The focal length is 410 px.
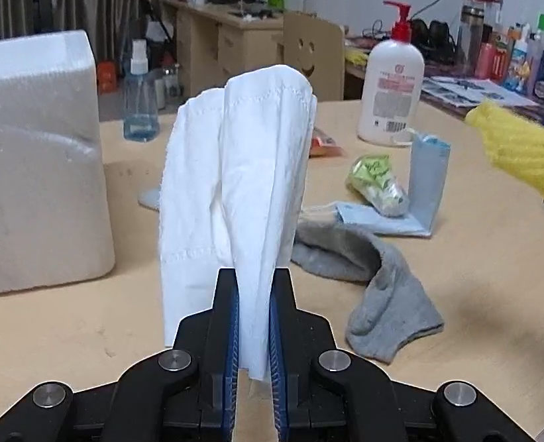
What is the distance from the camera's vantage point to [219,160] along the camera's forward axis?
0.483 ft

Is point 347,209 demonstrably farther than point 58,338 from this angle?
Yes

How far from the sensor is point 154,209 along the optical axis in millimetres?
371

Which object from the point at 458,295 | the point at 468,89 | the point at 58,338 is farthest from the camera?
the point at 468,89

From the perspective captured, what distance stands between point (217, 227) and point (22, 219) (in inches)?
6.99

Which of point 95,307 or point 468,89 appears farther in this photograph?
point 468,89

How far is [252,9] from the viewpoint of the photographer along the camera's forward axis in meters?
2.097

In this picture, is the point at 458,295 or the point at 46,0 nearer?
the point at 458,295

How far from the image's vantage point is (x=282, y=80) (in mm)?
150

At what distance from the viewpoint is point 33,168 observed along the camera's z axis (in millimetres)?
219

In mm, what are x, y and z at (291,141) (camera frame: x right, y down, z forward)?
(7, -27, 138)

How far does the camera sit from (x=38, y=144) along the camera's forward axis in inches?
8.40

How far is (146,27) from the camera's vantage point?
280.6 cm

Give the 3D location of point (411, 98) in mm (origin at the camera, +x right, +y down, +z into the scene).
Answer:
(189, -160, 507)

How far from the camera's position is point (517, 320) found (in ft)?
0.921

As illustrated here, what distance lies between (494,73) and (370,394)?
128.2 cm

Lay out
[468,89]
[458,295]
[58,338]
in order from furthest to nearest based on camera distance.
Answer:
[468,89] → [458,295] → [58,338]

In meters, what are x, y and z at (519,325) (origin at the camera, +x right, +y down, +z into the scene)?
(0.197, 0.088, 0.276)

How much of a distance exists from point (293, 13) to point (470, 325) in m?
1.125

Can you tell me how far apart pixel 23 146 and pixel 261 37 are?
162.0cm

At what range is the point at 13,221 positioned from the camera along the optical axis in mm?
230

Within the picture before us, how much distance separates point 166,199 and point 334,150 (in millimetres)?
379

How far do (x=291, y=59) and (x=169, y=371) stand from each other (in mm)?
1278
